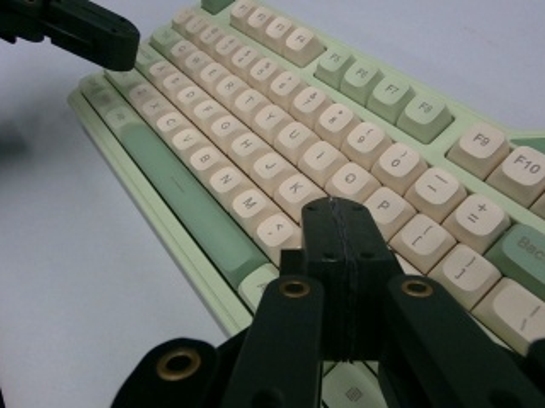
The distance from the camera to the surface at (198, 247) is 165 millimeters.
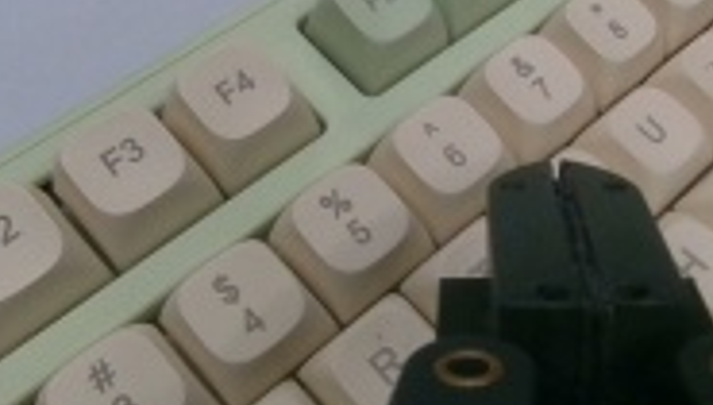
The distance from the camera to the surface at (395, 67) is 138 millimeters.
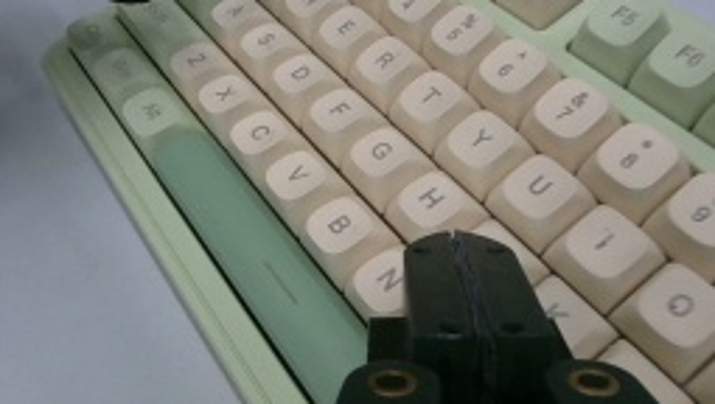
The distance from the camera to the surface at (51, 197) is 205 millimeters.
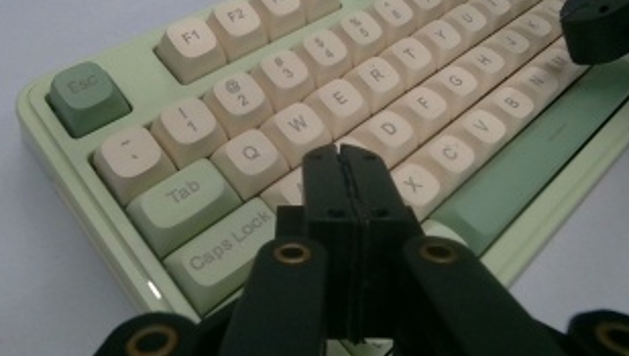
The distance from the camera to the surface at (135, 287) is 114 millimeters.
